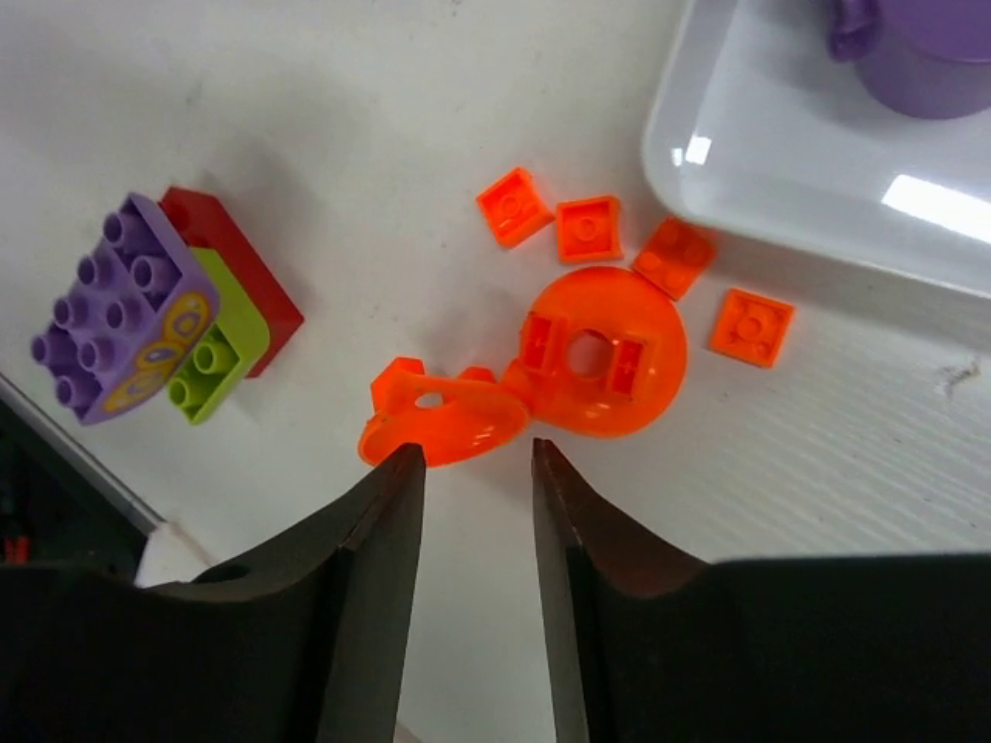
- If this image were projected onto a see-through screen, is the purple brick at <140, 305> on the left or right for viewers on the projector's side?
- Left
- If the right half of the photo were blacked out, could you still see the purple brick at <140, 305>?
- Yes
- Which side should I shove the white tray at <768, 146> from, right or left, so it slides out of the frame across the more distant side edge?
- Right
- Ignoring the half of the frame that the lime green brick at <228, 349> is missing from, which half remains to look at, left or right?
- Left
